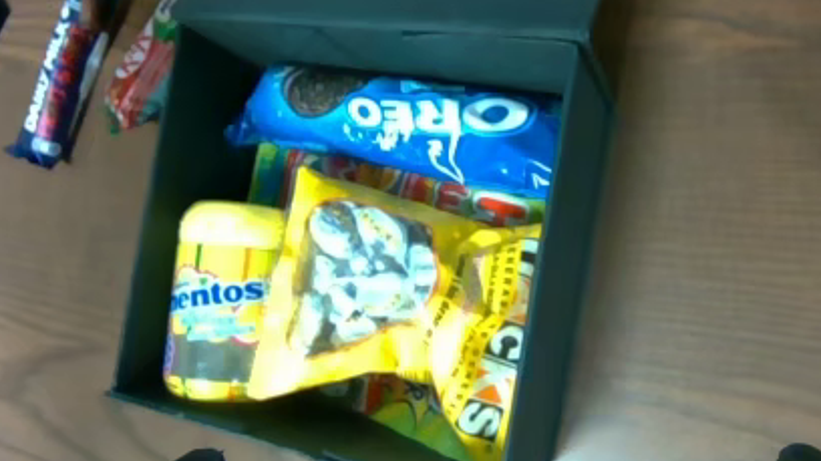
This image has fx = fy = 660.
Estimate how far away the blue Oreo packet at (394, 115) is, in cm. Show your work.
Physical span ~ 4.2 cm
Edges: (386, 166), (401, 79)
Span in pixels = sqrt((401 - 386)**2 + (166 - 79)**2) = 88 px
Distance from the camera = focal length * physical span / span in pixels = 660 * 4.2 / 88 = 31.5 cm
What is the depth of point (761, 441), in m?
0.29
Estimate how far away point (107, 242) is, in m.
0.41
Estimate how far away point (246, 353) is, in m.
0.30
